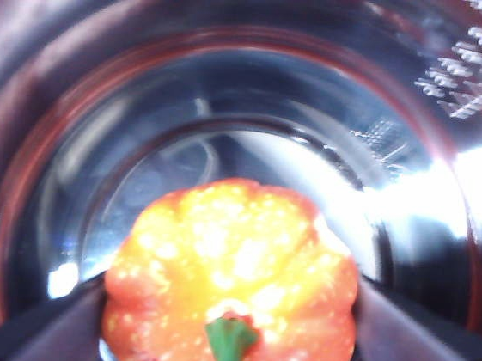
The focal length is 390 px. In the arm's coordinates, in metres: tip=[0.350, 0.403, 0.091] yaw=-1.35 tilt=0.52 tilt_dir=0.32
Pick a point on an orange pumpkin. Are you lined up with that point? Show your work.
Orange pumpkin: pixel (234, 249)
Going straight down, the gripper lands at: (230, 280)
Error right in the image ~ 0.002 m
Error up in the image ~ 0.010 m
Image right, in the arm's axes = (cos(yaw), sin(yaw)) = (cos(-1.35), sin(-1.35)) = (0.219, -0.976)
Image up, in the arm's axes = (-sin(yaw), cos(yaw)) = (0.976, 0.219)
Move = error right * image right + error up * image up = 0.002 * (0.219, -0.976) + 0.010 * (0.976, 0.219) = (0.010, 0.000) m
New position = tip + move = (0.350, 0.403) + (0.010, 0.000) = (0.360, 0.403) m
Distance to move = sqrt(0.010**2 + 0.000**2) = 0.010 m
Lined up (within 0.02 m)? 0.010 < 0.02, so yes
